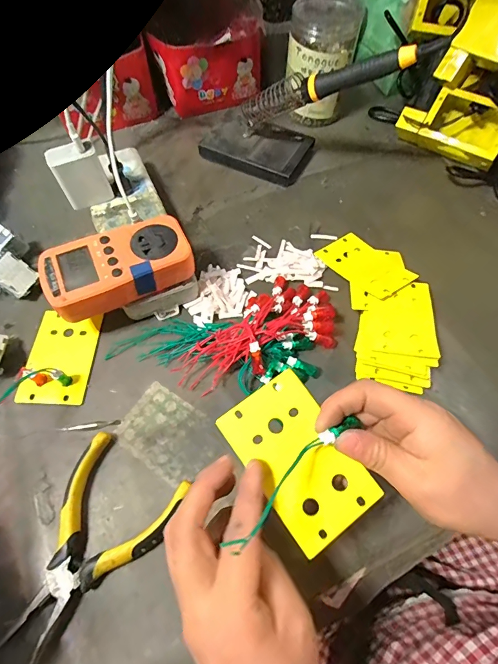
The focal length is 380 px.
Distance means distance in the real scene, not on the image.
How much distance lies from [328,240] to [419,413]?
26.1 cm

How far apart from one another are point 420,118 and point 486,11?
0.112 m

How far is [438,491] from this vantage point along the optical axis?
207mm

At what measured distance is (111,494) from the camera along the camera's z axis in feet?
0.971

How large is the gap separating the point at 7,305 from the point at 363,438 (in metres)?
0.365

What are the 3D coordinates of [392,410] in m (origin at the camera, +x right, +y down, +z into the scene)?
(0.084, 0.046, 0.219)

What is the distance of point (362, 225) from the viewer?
449mm

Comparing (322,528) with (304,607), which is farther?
(322,528)

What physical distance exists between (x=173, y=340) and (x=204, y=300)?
5.2cm

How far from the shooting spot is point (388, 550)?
282 mm

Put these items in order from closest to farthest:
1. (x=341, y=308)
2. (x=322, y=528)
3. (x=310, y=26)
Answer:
(x=322, y=528) → (x=341, y=308) → (x=310, y=26)

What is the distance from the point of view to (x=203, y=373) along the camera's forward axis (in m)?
0.345

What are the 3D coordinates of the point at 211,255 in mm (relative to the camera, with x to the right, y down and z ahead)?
(-41, -85, 417)

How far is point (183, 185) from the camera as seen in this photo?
475 millimetres

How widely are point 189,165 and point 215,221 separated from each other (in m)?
0.109

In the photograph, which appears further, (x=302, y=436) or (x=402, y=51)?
(x=402, y=51)

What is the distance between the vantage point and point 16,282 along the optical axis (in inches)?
14.55

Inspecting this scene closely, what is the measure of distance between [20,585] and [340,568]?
229 mm

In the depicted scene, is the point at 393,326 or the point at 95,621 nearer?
the point at 95,621

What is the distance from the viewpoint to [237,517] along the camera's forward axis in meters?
0.205

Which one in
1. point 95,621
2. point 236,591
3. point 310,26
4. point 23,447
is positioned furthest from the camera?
point 310,26

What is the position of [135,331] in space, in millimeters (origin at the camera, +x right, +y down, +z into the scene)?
(-111, -1, 365)

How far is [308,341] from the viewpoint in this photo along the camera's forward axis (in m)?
0.352
